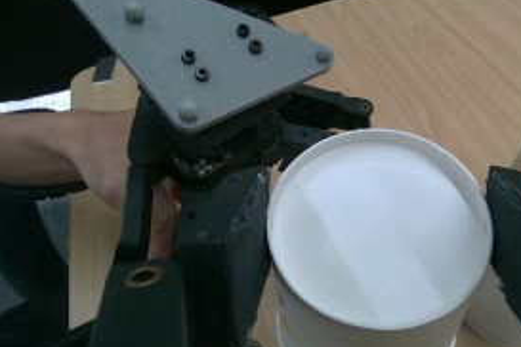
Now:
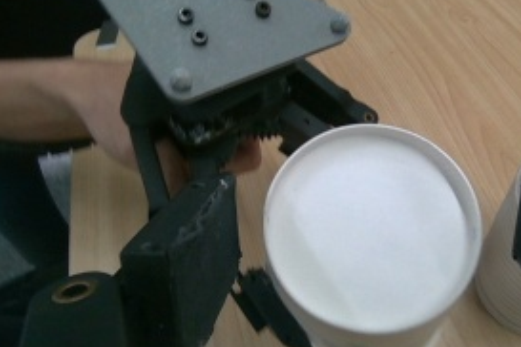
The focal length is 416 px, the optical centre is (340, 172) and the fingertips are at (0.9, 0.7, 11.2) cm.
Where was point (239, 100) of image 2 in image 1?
[238, 130]
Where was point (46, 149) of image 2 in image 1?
[45, 194]
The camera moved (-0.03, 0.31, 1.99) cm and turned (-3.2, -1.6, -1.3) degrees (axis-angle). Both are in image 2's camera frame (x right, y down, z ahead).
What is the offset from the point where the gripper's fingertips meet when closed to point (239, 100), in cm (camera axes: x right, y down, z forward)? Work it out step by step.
Same point in image 1: (238, 130)
Lens distortion: small
Without the rotation = (238, 130) rotated by (3.2, 1.6, 1.3) degrees = (251, 105)
Disparity in x = 251 - 239 = 12 px
Pixels from centre = 251 - 340 = -89 px
Depth = (focal length * move right - pixels from centre * move ahead) / disparity = (416 * (-0.03) - (-89) * 1.99) / 12 = (-12.48 - (-177.11)) / 12 = 164.63 / 12 = 13.7 cm
Right of the camera = (x - centre x) * depth / focal length = (239 - 340) * 13.7 / 416 = -3.3 cm
Down from the camera = (y - centre y) * depth / focal length = (100 - 172) * 13.7 / 416 = -2.4 cm
Offset = (right, down, depth) - fingertips = (-3.3, -2.4, 13.7) - (0.9, 0.7, 11.2) = (-4.2, -3.1, 2.5) cm
Between the fingers? no
